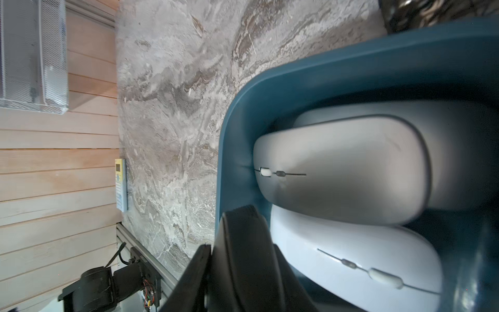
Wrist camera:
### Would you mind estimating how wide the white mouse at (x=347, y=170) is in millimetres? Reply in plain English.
The real width of the white mouse at (x=347, y=170) is roughly 54 millimeters.

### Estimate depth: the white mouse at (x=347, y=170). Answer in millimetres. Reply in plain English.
The range from the camera to the white mouse at (x=347, y=170) is 96 millimeters.

